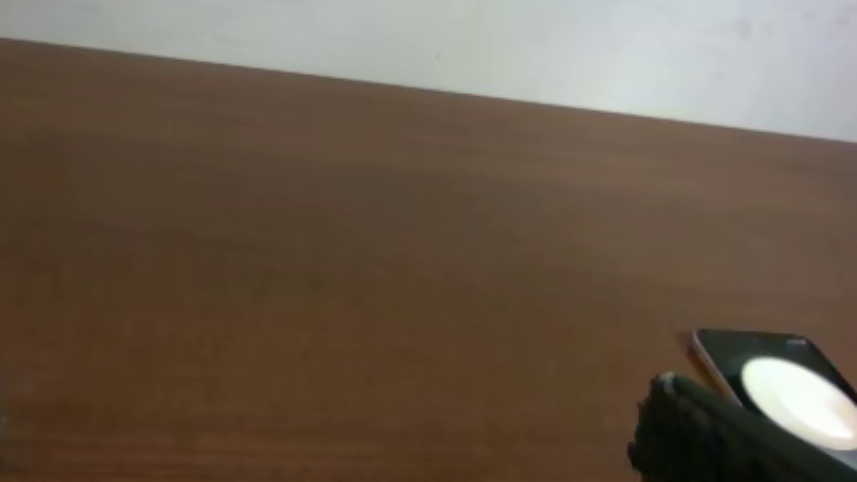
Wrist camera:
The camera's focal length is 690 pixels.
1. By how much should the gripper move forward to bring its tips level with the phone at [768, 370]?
20.3 cm
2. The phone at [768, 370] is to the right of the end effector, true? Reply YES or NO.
YES
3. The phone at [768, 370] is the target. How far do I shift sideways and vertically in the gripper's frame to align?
right 23.0 cm / down 18.3 cm
